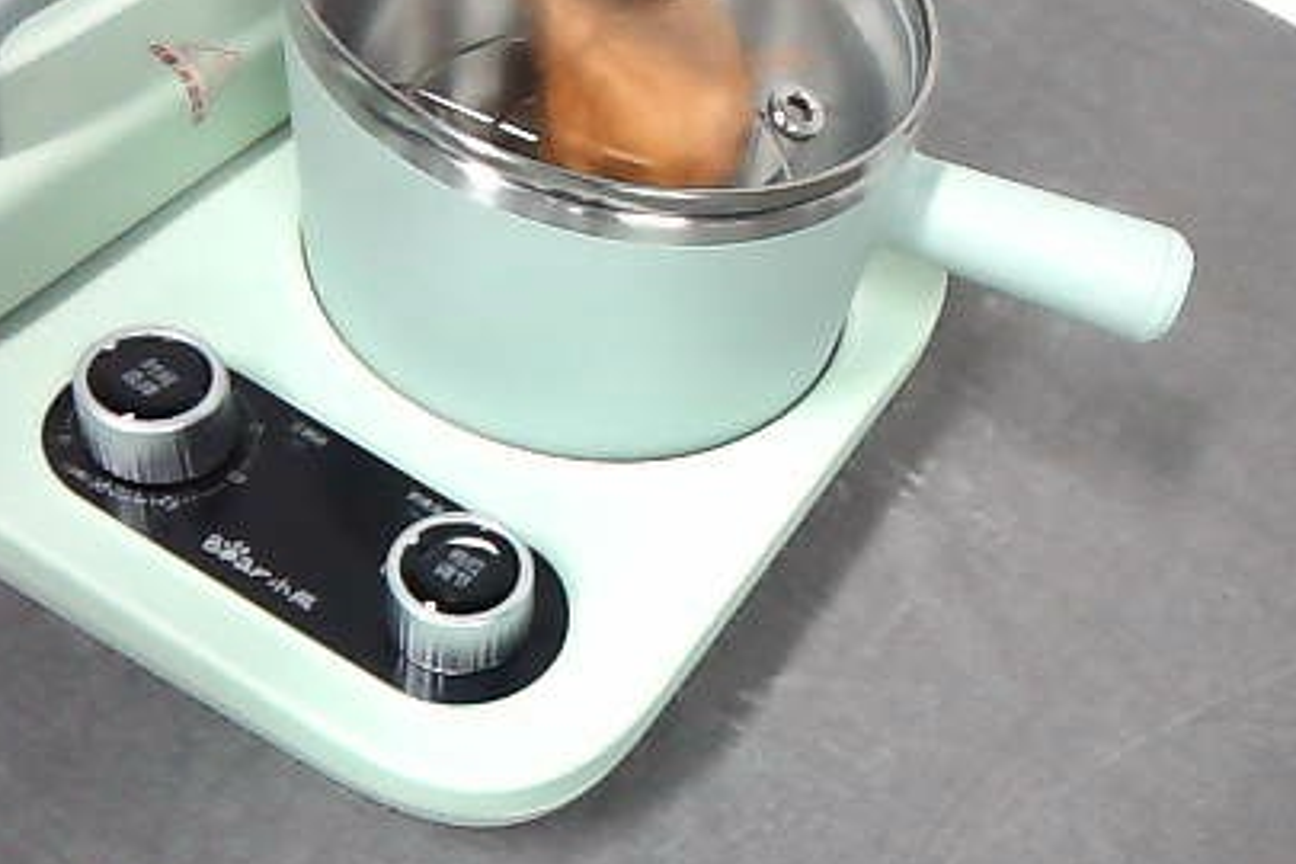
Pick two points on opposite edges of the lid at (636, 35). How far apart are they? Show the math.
Real size: about 15.0 cm
Opposite edges: (292, 35), (932, 35)
Apparent size = 932 - 292 = 640 px
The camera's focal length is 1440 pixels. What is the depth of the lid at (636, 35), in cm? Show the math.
Distance = focal length * real size / apparent size = 1440 * 15.0 / 640 = 33.8 cm
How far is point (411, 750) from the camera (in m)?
0.326
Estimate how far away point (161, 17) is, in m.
0.374
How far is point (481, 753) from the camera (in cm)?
33.0
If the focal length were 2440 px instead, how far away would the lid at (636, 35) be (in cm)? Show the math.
Distance = focal length * real size / apparent size = 2440 * 15.0 / 640 = 57.2 cm
